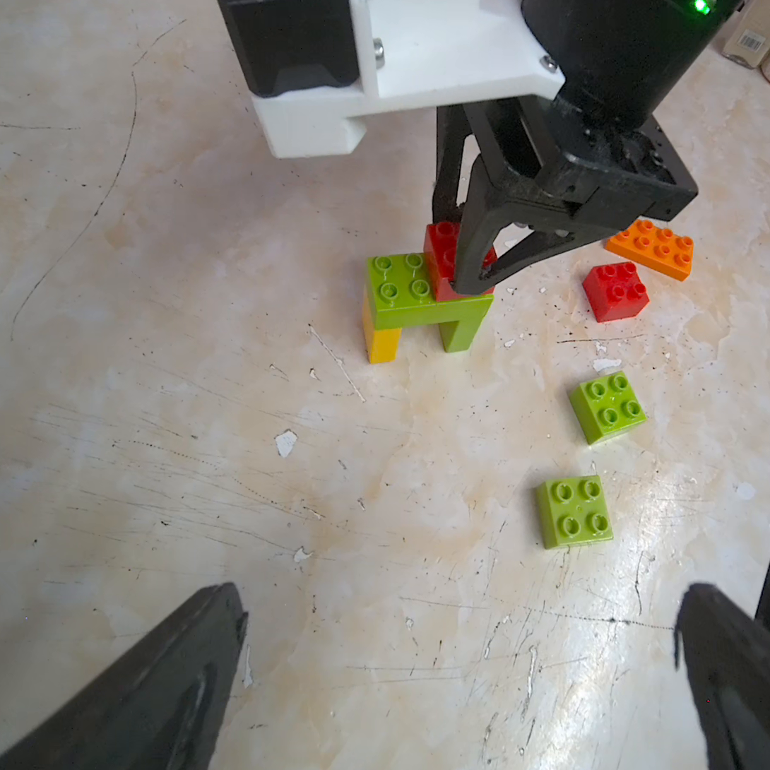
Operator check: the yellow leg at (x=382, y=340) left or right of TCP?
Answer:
left
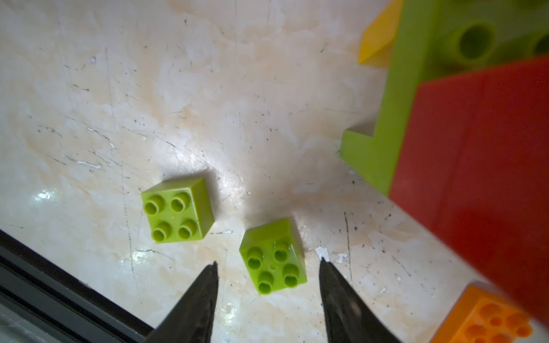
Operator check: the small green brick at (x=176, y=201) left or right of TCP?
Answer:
left
